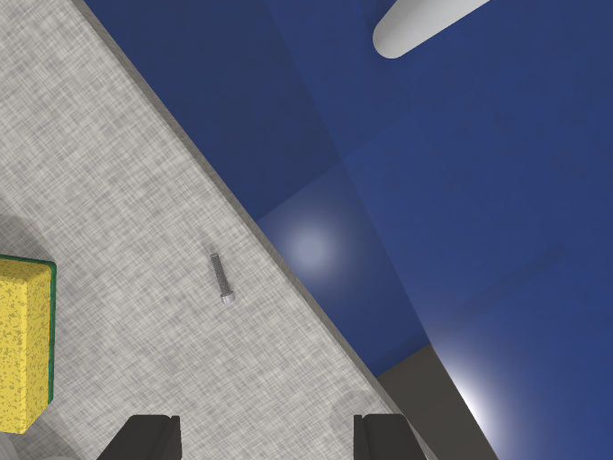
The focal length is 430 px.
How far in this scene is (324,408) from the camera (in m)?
0.320

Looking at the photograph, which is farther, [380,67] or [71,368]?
[380,67]

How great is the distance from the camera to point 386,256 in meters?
1.114

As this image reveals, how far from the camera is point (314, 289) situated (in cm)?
113.3

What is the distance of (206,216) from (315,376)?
13.8cm

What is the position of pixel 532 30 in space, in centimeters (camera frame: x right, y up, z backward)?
(51.6, 45.6, -98.7)

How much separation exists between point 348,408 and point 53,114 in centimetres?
28.0

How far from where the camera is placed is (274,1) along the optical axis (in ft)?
3.159

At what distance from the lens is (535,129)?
3.417 feet

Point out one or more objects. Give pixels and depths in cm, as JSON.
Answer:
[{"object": "bolt", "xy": [222, 280], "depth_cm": 28.7}, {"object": "sponge", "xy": [16, 340], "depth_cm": 26.4}]

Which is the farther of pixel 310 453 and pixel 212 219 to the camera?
pixel 310 453

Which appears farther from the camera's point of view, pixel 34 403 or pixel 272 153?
pixel 272 153

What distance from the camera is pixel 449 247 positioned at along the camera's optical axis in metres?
1.111

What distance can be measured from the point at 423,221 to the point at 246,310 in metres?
0.865

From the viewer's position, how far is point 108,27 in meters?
0.970

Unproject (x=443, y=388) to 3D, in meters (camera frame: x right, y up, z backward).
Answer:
(0.316, -0.366, -1.005)

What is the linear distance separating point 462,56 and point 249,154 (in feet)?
1.784

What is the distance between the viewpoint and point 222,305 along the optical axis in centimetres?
29.9
